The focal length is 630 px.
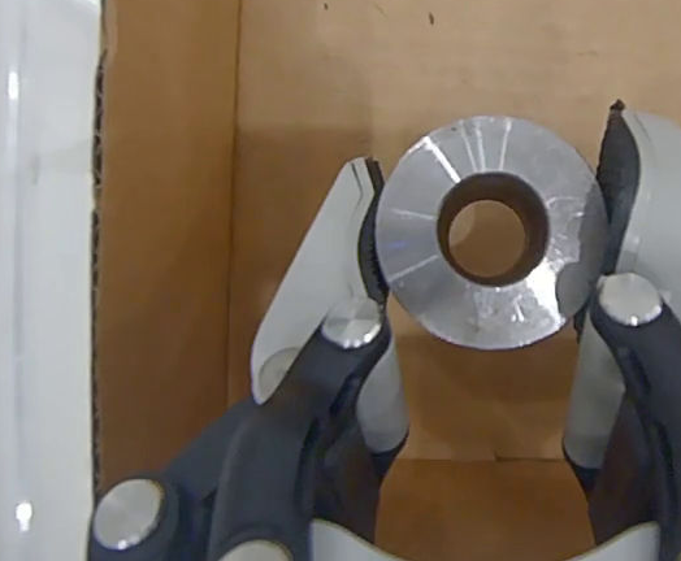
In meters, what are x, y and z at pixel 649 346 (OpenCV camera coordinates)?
(0.039, 0.010, 0.078)

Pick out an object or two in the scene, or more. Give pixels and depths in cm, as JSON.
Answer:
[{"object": "silver bushing", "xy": [424, 261], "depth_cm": 10.8}]

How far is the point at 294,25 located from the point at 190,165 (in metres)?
0.05

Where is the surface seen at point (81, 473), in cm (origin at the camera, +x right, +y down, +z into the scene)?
(-7.0, 5.1, 20.4)

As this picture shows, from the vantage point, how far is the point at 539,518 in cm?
15.4

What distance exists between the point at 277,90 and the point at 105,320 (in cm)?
7.8

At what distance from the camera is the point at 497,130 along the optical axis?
0.10m

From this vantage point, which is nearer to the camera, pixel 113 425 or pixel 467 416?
pixel 113 425

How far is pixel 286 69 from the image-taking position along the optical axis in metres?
0.17

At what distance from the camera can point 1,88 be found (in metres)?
0.08

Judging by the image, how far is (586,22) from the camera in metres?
0.15

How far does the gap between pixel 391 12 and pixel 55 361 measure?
0.430 feet

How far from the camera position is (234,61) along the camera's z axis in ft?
0.54

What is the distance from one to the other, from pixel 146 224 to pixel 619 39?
0.12 m

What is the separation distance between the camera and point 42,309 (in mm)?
194

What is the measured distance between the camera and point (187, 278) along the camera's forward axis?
15.2 cm

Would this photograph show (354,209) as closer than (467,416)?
Yes
